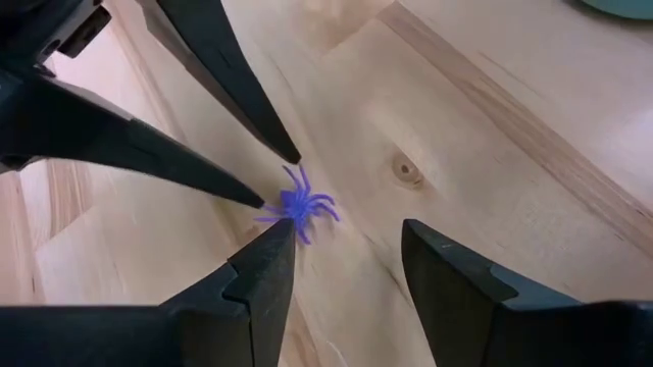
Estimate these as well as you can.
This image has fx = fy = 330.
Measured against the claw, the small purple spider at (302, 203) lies left.
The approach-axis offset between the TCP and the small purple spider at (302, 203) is 2.7 centimeters.
